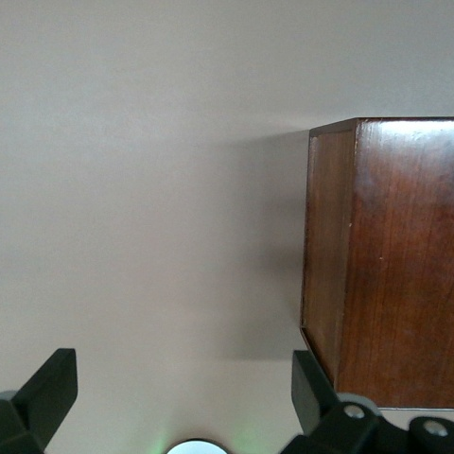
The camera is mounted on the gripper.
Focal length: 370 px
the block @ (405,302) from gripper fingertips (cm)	34.6
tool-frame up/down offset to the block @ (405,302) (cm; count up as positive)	-4.1
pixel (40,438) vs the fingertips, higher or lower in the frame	lower
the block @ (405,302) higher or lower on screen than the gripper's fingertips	higher
